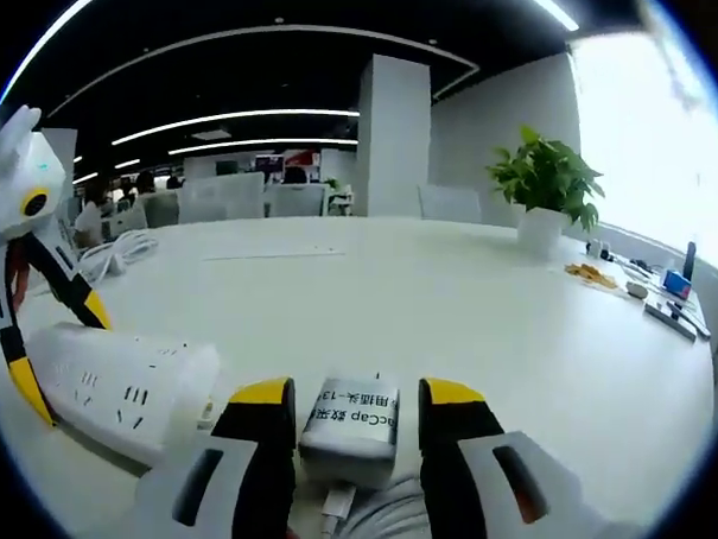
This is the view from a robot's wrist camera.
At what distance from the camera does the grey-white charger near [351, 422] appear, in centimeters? 7.8 centimeters
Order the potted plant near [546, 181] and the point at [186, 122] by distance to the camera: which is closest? the potted plant near [546, 181]
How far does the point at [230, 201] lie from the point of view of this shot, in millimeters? 1061 millimeters
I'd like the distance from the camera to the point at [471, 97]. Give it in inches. 94.0 inches
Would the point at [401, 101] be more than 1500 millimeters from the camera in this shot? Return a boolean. true
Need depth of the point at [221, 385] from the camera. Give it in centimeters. 13.0 centimeters
